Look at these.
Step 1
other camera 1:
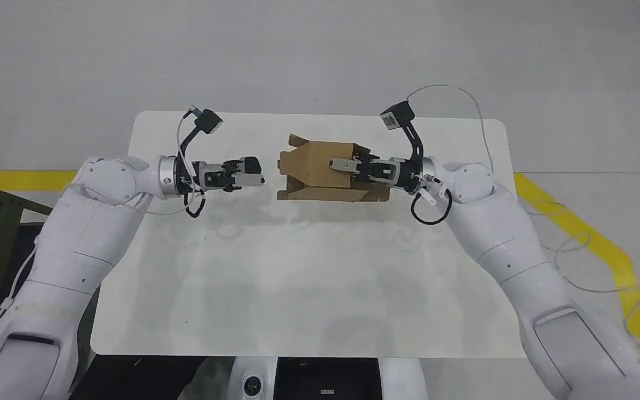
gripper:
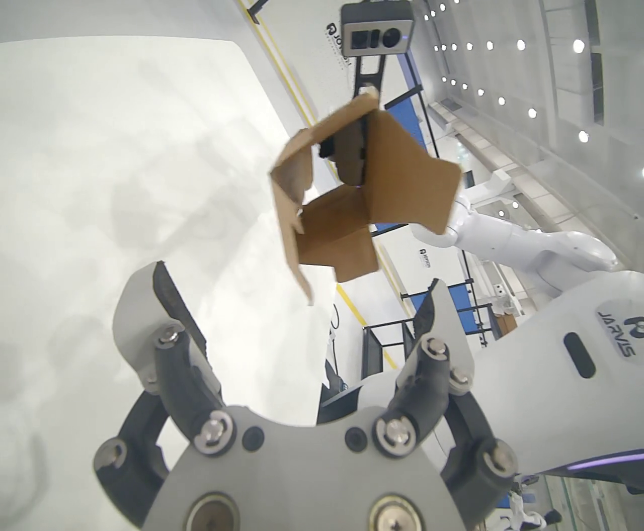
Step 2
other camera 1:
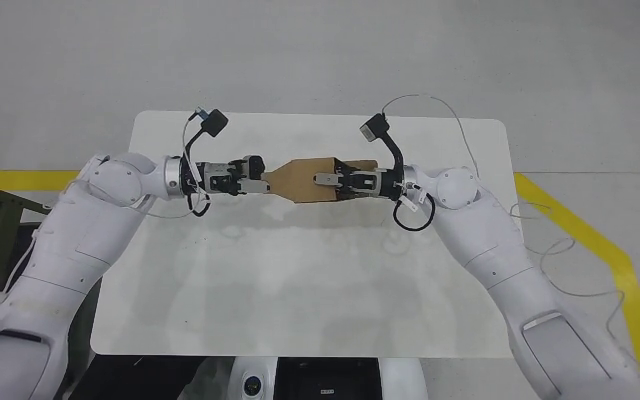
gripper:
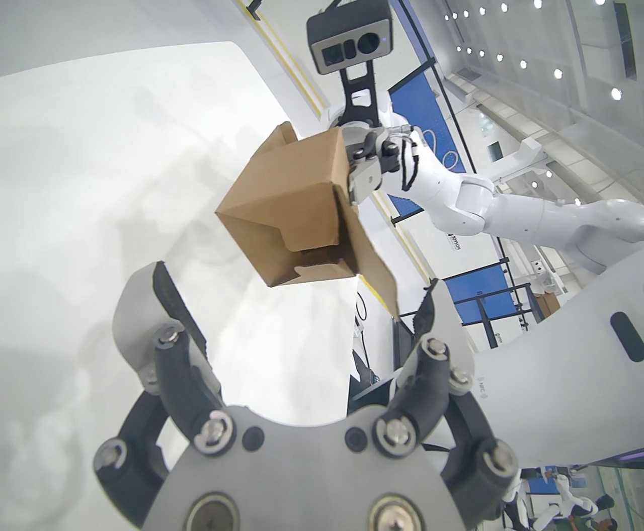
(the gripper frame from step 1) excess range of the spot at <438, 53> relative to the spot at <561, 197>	0.93 m
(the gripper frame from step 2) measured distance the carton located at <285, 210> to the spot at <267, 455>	0.12 m
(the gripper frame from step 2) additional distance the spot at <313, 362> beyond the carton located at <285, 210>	0.25 m
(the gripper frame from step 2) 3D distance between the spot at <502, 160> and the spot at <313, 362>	6.09 m
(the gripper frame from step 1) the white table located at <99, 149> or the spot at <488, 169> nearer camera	the white table located at <99, 149>
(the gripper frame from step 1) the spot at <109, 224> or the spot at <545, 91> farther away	the spot at <545, 91>
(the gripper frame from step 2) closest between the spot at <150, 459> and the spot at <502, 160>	the spot at <150, 459>
